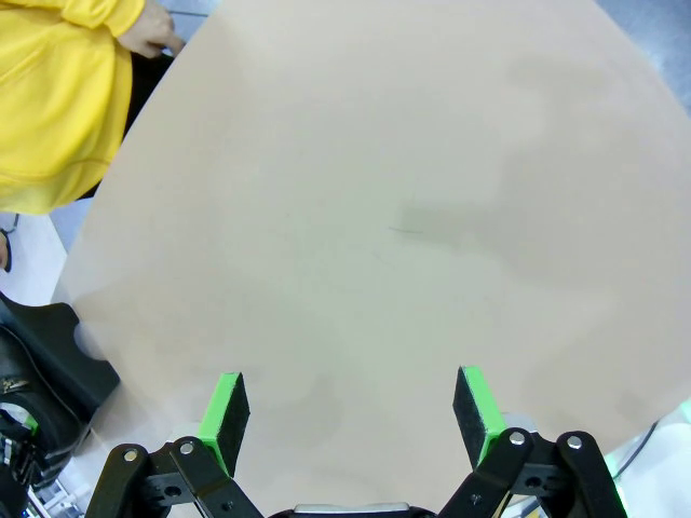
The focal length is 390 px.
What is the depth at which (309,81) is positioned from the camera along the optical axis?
0.316 m

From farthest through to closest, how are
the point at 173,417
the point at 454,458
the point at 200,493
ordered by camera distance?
the point at 173,417 > the point at 454,458 > the point at 200,493

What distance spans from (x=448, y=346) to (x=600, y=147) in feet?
0.688

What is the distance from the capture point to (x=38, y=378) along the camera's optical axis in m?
0.439

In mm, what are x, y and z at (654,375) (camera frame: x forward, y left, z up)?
(263, -277, -97)

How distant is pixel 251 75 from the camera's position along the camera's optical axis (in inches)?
13.12

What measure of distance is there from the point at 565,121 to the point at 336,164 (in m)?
0.192

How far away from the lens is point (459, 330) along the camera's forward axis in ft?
1.053

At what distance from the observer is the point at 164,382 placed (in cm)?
47.0

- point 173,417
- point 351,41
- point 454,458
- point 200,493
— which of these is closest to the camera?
point 200,493

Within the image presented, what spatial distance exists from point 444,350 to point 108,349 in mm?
477

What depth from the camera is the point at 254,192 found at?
0.359 meters

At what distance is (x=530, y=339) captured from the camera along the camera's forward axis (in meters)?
0.300

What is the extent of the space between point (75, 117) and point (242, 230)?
37.6 cm

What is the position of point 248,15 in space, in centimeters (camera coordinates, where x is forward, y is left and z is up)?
(32.0, 9.4, 24.4)

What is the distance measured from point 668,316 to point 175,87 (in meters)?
0.528

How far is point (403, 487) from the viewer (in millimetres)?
377

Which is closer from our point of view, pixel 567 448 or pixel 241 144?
pixel 567 448

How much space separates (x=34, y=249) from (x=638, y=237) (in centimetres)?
305.3

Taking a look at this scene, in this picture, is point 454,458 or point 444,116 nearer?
point 444,116

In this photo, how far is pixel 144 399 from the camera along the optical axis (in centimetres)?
49.9

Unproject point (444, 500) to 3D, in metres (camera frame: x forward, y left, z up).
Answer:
(0.365, -0.108, -0.255)

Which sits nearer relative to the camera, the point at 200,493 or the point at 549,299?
the point at 200,493
